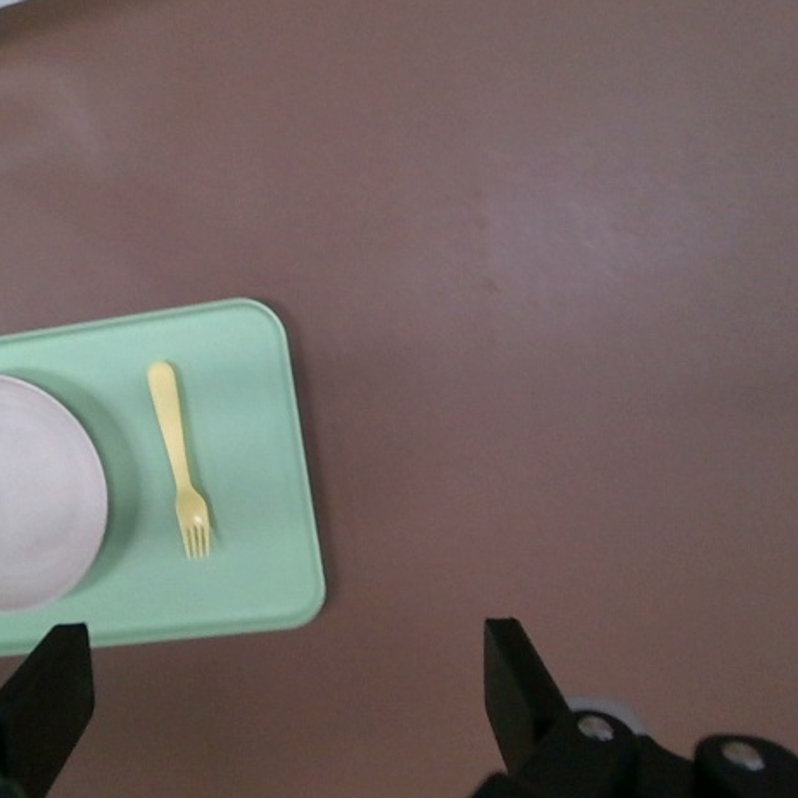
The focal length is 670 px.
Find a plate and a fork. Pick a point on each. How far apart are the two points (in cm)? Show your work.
Plate: at (26, 503), depth ≈ 54.9 cm
Fork: at (192, 508), depth ≈ 53.7 cm
Gap across the image ≈ 14.0 cm
Depth gap = 54.9 − 53.7 = 1.2 cm
Total distance = √(gap across the image² + depth gap²) = √(14.0² + 1.2²) = 14.1 cm
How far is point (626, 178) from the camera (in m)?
0.483
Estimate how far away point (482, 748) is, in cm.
54.5
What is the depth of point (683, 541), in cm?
51.0
